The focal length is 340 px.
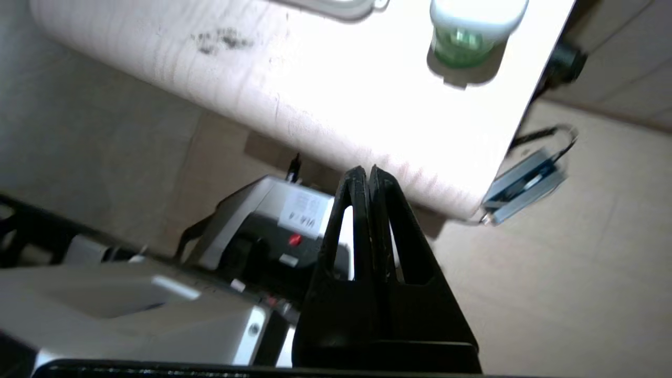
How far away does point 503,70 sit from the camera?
25.4 cm

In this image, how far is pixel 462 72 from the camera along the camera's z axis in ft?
0.859

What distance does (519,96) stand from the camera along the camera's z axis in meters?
0.249

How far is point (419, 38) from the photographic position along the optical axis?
0.890ft

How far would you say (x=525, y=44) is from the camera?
25.1 cm
